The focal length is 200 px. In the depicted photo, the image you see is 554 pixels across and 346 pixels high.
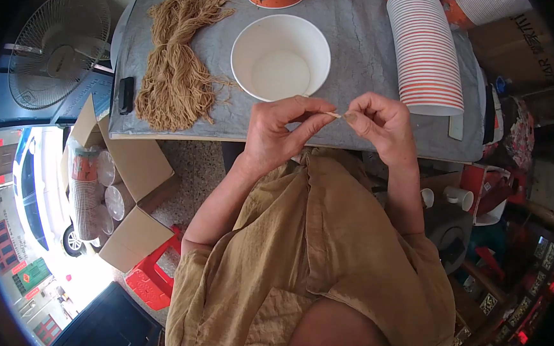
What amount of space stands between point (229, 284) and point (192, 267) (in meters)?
0.07

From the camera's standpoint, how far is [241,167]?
271mm

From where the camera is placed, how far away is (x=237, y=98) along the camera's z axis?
1.373 feet

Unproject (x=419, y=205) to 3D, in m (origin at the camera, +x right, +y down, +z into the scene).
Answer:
(0.254, 0.060, 0.281)

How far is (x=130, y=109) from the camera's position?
42.9 cm

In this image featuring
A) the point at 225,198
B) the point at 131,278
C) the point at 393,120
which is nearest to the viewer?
the point at 393,120

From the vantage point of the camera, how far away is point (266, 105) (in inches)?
8.81

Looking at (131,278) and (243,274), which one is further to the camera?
(131,278)

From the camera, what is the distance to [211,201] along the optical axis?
0.31 metres

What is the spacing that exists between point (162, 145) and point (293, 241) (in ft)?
3.87

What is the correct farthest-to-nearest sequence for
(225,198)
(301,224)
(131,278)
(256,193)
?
(131,278) → (256,193) → (225,198) → (301,224)

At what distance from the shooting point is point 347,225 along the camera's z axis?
249mm

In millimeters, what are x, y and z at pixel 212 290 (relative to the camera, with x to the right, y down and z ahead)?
(-82, 149, 207)

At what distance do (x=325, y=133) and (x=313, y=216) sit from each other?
0.23 metres

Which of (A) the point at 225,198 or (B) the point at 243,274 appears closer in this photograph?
(B) the point at 243,274

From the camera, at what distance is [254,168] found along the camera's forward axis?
0.26 metres

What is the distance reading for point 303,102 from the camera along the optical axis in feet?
0.69

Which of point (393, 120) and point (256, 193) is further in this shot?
point (256, 193)

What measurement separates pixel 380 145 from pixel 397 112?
0.05 meters

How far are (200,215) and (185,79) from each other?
31.5 cm

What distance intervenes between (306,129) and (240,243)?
6.77 inches

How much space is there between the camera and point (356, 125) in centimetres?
22.4

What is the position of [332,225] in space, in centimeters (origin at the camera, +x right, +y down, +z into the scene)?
(7.4, 7.0, 25.1)
